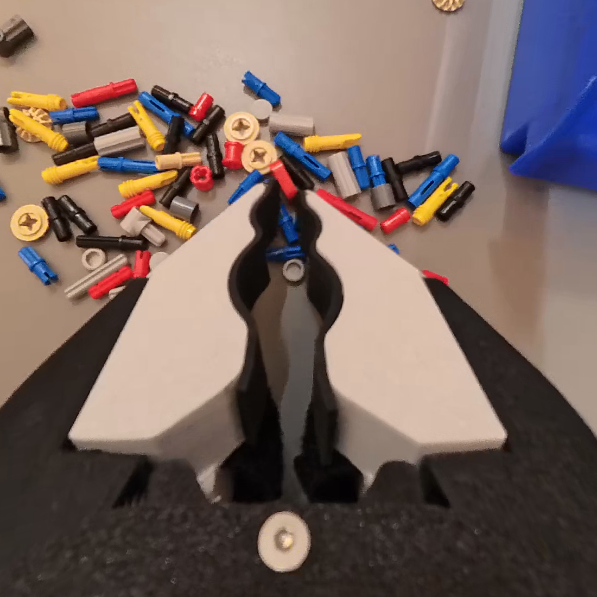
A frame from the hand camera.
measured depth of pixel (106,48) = 154 millimeters
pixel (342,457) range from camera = 151 millimeters
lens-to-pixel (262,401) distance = 151 millimeters
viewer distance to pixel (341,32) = 156 millimeters
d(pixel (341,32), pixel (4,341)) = 165 millimeters
